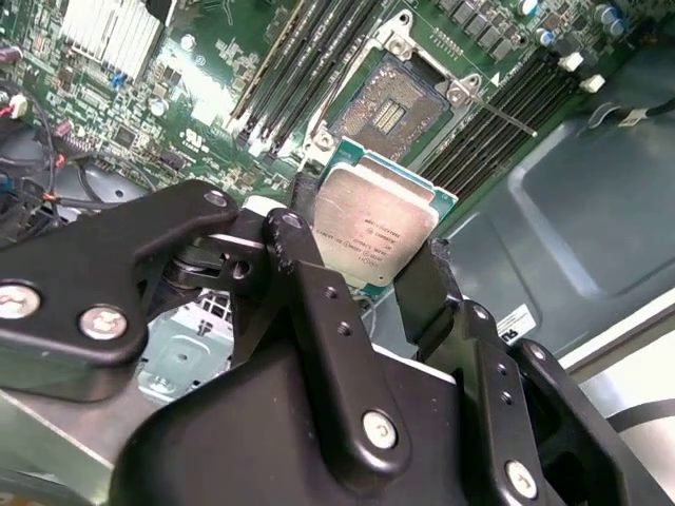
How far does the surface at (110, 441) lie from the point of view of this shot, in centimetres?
6
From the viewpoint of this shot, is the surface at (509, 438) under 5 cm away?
No
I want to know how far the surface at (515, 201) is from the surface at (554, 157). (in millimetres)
36
